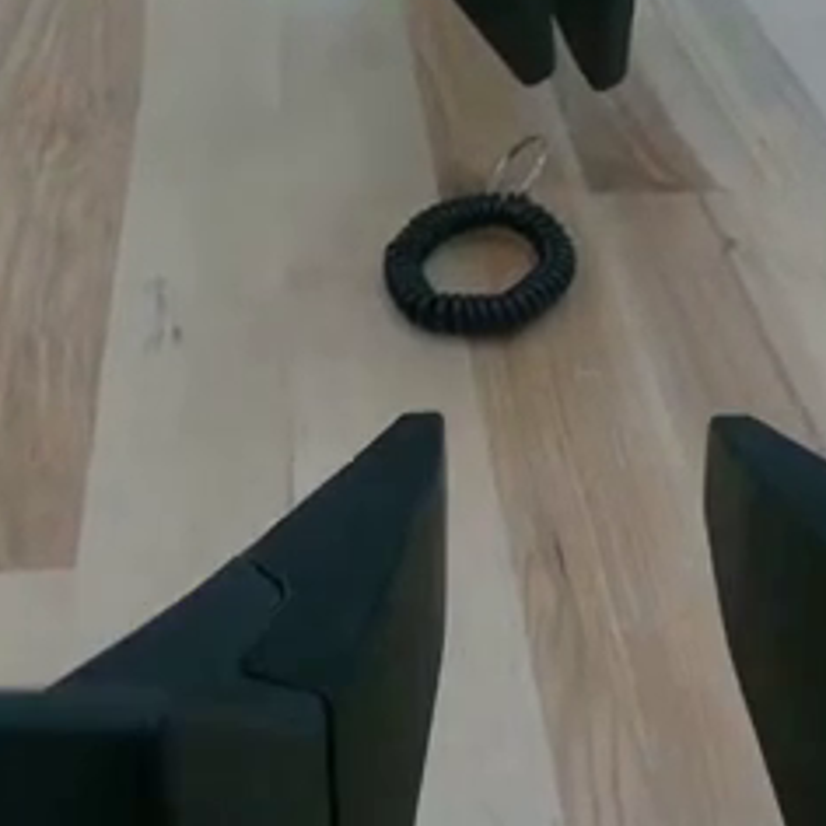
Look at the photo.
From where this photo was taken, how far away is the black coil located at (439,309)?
Approximately 27.9 cm.
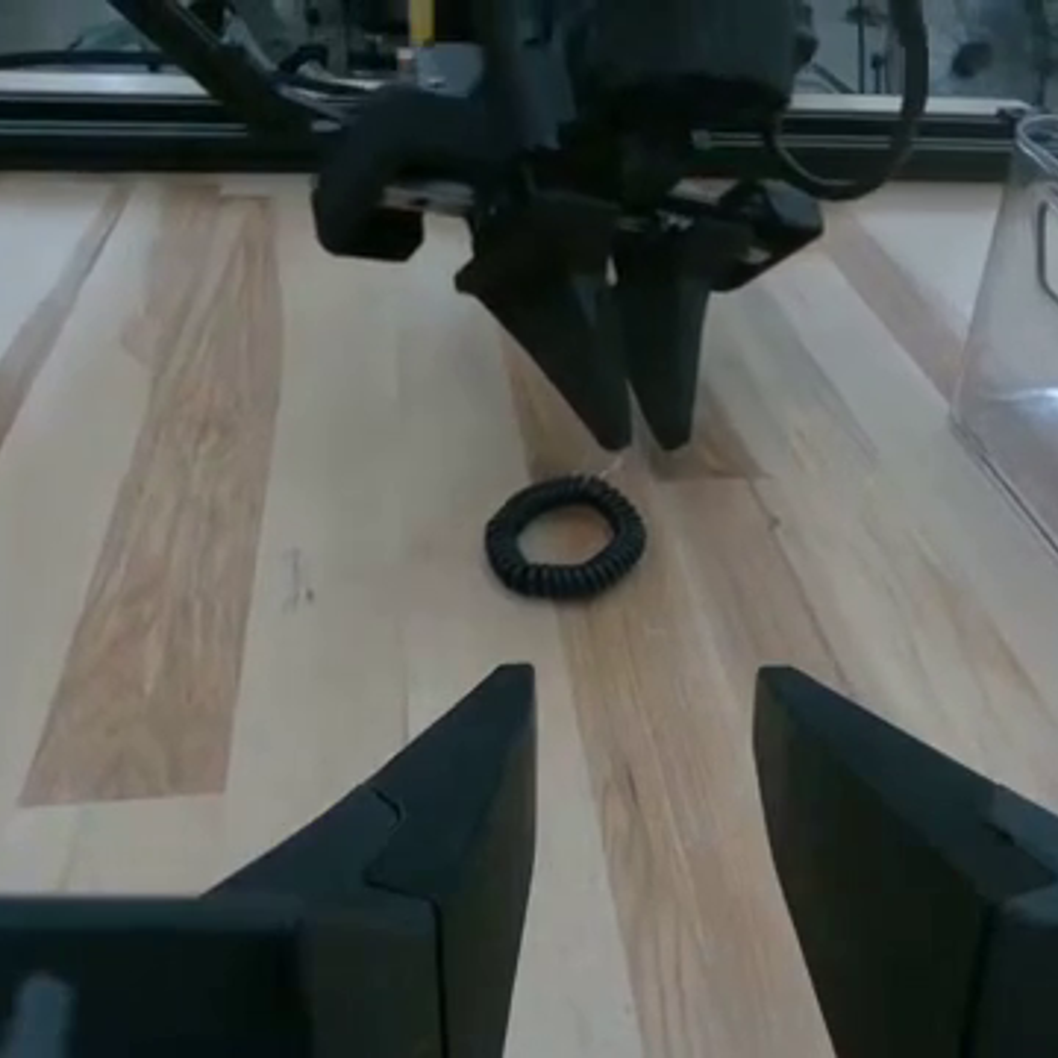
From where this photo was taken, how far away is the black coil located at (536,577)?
Approximately 27.9 cm.
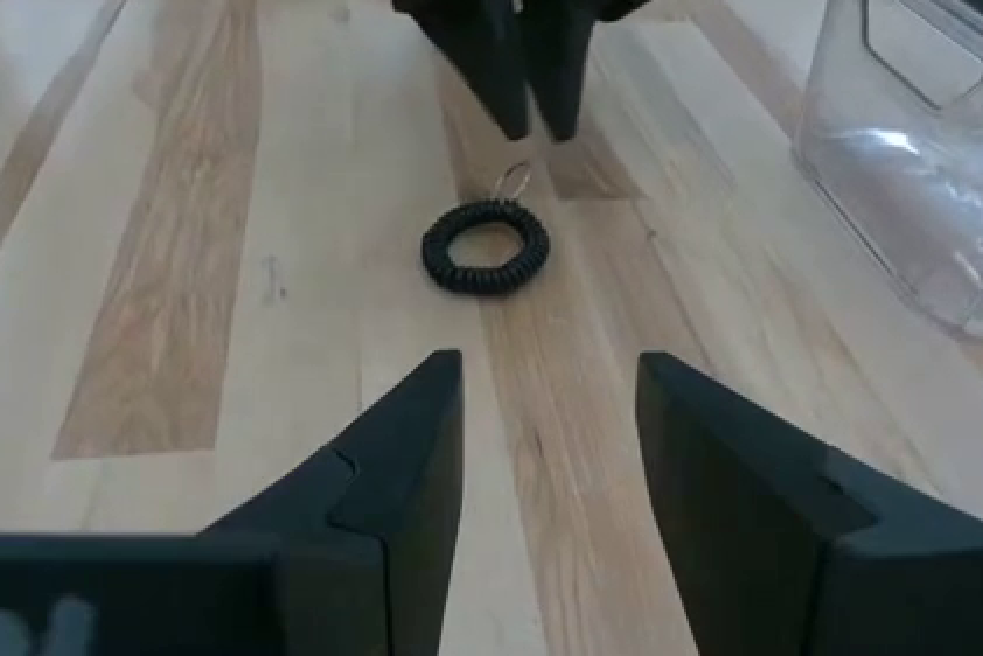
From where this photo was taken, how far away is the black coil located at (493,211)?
Approximately 30.8 cm.
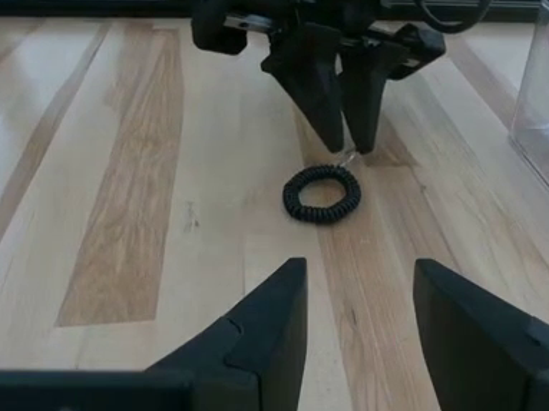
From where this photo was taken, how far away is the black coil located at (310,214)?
Approximately 27.9 cm.
